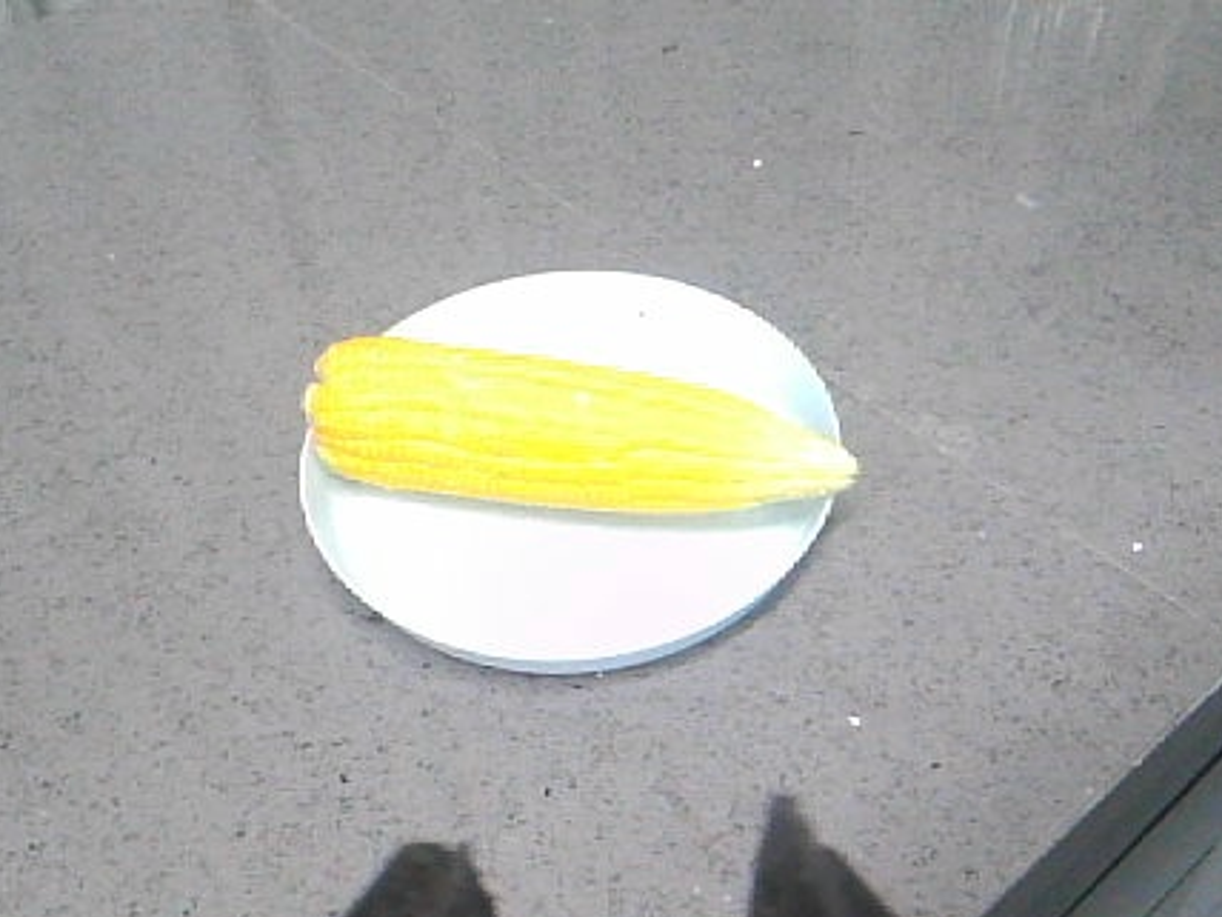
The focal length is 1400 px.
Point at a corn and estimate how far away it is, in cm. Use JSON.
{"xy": [409, 415], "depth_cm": 45.1}
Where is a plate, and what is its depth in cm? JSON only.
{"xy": [512, 587], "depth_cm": 45.8}
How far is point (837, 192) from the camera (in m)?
0.591
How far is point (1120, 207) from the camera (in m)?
0.574
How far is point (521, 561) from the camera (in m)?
0.465
